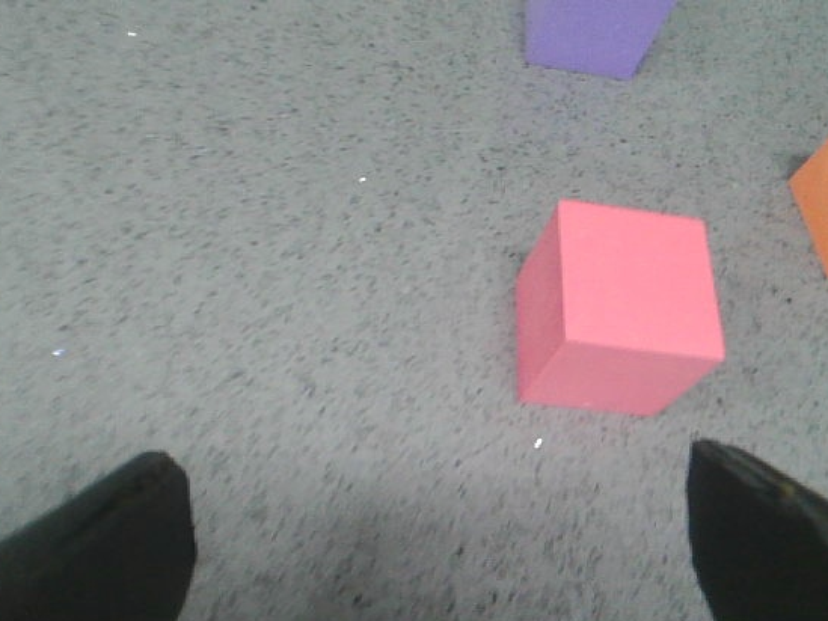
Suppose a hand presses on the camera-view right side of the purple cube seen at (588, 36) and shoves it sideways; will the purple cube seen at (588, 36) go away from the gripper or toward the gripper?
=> Toward the gripper
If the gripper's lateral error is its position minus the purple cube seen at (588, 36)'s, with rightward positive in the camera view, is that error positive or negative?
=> Negative
